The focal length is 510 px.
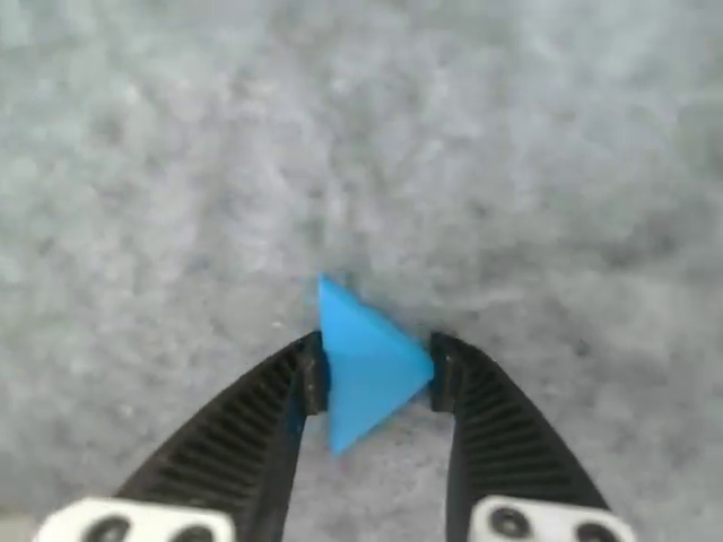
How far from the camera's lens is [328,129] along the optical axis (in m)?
0.104

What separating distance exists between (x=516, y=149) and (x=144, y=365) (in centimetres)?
10.5

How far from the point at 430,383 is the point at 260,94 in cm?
7.8

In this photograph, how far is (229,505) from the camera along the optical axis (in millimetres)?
80

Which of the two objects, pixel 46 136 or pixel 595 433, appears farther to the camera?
pixel 595 433

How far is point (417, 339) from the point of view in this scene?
0.414 feet

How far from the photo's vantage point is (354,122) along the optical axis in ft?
0.337

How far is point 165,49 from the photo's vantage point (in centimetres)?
10.0

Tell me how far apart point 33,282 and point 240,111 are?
2.73 inches

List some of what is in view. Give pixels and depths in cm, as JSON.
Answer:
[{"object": "small blue triangle", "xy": [358, 340], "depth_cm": 12.2}]

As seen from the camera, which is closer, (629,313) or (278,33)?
(278,33)

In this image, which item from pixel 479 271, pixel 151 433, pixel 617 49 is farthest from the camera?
pixel 151 433

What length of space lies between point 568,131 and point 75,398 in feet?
0.459

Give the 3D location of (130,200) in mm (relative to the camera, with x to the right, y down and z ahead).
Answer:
(-50, -14, 115)

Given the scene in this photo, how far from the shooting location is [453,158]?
104mm

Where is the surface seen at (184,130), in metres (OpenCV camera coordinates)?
(-0.036, -0.028, 0.107)

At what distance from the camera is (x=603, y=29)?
0.092 meters

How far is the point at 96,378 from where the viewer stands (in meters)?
0.137
